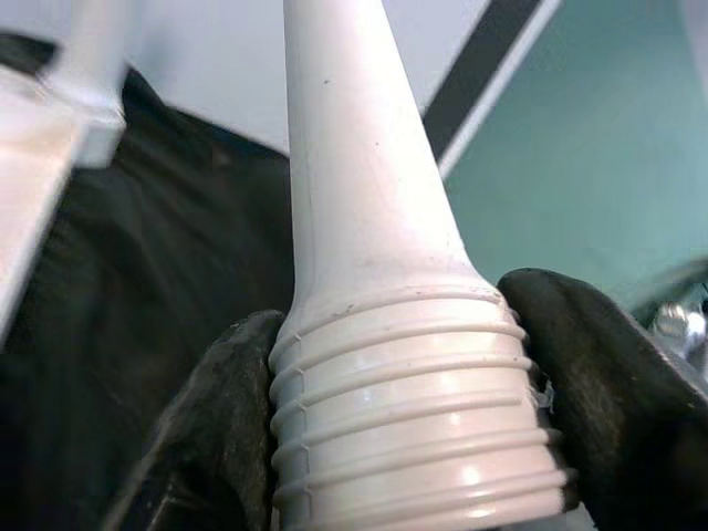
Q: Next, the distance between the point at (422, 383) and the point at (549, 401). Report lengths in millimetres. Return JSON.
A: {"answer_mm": 22}
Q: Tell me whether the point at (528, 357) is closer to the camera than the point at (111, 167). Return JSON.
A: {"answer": true}
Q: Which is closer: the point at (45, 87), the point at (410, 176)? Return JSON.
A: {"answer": "point at (410, 176)"}
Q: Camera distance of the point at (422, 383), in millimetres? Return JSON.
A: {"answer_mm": 60}
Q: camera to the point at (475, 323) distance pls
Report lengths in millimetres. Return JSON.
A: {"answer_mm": 65}
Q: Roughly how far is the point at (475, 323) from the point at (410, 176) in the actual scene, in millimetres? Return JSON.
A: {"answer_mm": 33}
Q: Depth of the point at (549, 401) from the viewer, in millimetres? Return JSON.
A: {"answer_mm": 67}
